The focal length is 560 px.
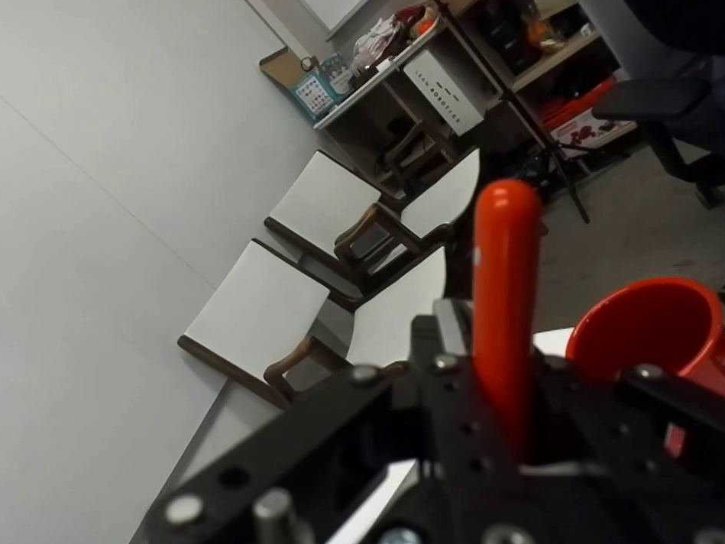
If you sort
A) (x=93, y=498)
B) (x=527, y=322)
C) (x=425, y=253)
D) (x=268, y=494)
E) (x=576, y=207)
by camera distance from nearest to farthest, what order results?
(x=268, y=494), (x=527, y=322), (x=93, y=498), (x=425, y=253), (x=576, y=207)

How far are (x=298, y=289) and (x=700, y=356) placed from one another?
1664mm

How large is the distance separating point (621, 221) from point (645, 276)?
13.34 inches

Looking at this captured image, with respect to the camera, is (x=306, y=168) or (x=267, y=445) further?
(x=306, y=168)

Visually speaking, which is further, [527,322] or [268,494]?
[527,322]

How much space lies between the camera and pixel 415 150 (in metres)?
2.334

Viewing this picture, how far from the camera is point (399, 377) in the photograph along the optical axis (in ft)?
0.408

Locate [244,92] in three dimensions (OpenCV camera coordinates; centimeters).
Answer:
(-49.3, -75.0, 233.8)

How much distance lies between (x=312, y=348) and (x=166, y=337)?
1.821 feet

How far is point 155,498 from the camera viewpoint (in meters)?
1.431

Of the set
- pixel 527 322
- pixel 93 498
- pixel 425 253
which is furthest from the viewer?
pixel 425 253

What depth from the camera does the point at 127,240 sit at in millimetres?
1663

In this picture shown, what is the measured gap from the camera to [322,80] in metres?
2.383

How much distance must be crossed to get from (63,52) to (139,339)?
955mm

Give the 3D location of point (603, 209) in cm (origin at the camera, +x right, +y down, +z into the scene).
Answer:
(88.0, -22.8, 206.5)

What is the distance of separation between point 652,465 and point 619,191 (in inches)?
86.99

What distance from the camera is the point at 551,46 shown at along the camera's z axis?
210.4cm

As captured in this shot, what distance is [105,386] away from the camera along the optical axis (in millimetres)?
1448

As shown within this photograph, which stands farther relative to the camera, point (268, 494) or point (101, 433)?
point (101, 433)

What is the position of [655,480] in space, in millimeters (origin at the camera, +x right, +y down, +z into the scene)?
(45, 32, 87)

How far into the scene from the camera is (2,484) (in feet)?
3.967

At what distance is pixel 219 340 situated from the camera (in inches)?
65.10
